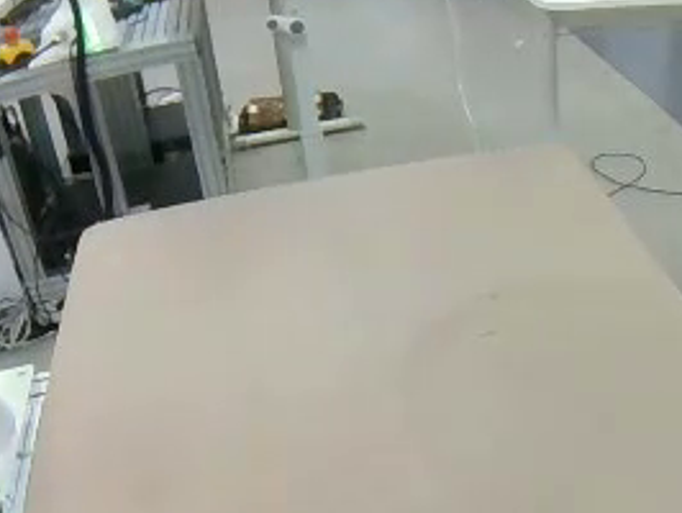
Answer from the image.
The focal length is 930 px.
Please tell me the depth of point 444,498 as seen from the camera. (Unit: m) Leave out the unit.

0.64

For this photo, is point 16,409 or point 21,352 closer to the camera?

point 16,409

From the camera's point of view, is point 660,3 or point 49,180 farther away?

point 49,180

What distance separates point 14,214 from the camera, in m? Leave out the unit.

2.59

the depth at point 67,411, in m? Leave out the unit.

0.81

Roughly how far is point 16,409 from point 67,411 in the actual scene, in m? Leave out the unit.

0.28

